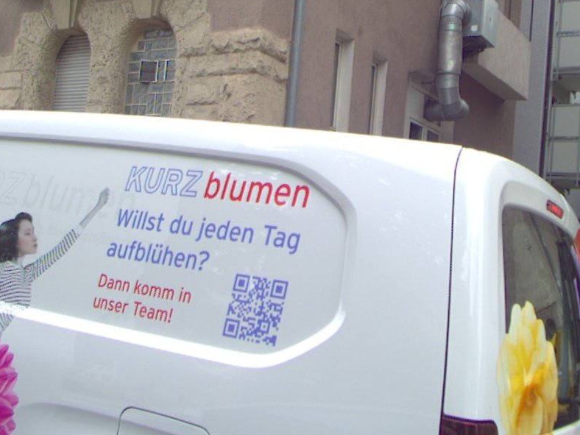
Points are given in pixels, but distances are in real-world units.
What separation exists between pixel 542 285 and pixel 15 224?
61.0 inches

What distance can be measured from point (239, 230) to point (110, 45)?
7.71m

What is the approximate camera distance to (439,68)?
37.5ft

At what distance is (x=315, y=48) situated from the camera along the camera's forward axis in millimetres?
8438

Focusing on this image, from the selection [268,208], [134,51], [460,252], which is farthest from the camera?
[134,51]

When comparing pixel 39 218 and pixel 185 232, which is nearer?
pixel 185 232

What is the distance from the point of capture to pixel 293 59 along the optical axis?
797 cm

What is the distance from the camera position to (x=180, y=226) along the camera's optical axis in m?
1.84

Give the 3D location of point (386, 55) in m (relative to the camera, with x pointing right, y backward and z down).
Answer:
(1.33, -9.95, -2.14)

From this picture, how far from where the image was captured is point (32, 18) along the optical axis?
9809 millimetres

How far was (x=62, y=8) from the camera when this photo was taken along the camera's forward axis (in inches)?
368

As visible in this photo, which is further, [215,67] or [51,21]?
[51,21]

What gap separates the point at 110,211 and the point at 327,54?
273 inches

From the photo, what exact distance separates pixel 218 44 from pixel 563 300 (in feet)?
21.0

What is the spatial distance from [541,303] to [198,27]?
6.84 m

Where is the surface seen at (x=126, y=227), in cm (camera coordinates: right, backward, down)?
(-45, -204, 3)

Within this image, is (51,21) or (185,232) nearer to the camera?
(185,232)

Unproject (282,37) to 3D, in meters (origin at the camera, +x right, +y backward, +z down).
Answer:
(-0.08, -7.87, -1.88)

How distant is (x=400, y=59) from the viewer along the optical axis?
10413 mm

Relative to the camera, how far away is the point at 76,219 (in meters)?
2.15

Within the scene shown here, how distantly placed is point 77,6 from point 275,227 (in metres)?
8.43

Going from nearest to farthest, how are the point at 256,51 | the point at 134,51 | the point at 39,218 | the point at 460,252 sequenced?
the point at 460,252 < the point at 39,218 < the point at 256,51 < the point at 134,51

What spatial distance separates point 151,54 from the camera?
28.7 feet
